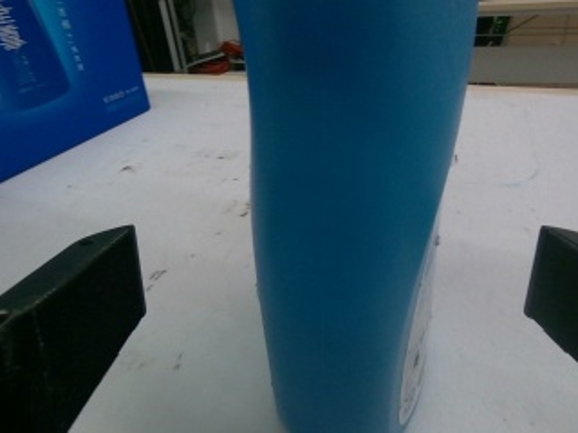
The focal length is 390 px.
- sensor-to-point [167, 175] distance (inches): 12
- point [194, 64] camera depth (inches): 107
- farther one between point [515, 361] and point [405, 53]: point [515, 361]
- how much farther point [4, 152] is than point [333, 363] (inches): 9
